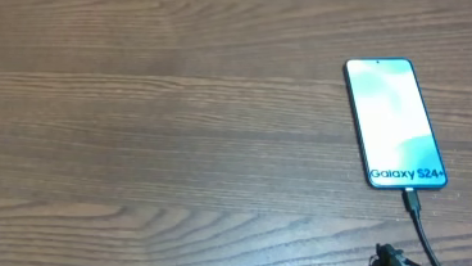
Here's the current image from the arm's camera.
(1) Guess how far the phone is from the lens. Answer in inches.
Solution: 17.0 in
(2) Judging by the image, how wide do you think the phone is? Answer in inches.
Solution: 3.0 in
